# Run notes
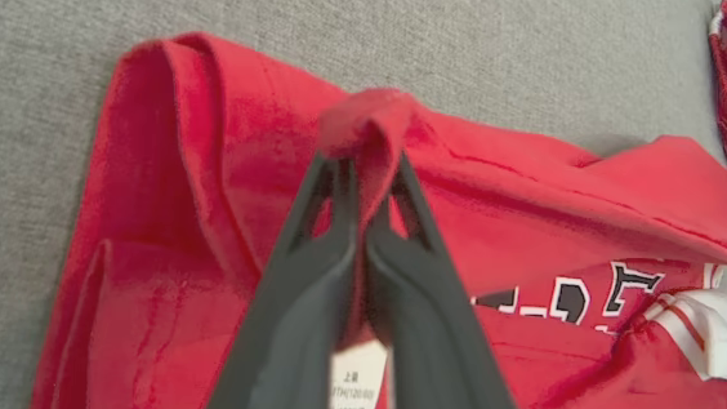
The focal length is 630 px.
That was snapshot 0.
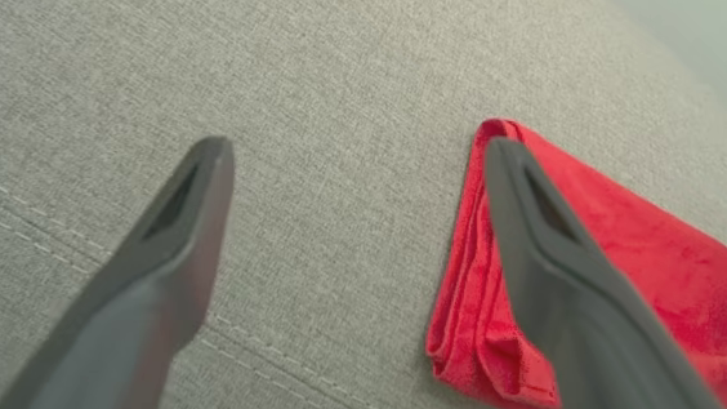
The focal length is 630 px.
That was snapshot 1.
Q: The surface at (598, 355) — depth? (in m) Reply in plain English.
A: Roughly 0.073 m from the viewpoint.
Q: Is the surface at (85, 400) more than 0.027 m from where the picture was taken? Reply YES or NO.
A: YES
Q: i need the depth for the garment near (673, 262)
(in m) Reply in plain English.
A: 0.282 m, roughly.
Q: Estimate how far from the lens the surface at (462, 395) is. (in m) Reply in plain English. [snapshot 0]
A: It's roughly 0.068 m from the lens.
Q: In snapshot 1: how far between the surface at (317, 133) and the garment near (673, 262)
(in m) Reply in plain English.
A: ~0.169 m
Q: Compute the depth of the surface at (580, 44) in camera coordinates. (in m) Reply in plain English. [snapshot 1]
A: The camera is 0.373 m from the surface at (580, 44).
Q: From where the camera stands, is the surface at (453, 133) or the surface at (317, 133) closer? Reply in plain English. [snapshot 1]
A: Looks like the surface at (317, 133).
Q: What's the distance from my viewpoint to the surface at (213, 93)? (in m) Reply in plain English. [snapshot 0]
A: Close to 0.135 m.
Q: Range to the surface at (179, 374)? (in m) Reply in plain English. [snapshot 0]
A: Somewhere near 0.142 m.
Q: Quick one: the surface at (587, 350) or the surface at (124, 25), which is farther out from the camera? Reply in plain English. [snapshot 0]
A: The surface at (587, 350) is farther.
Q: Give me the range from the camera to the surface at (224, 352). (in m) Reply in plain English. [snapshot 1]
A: The surface at (224, 352) sits about 0.202 m away.
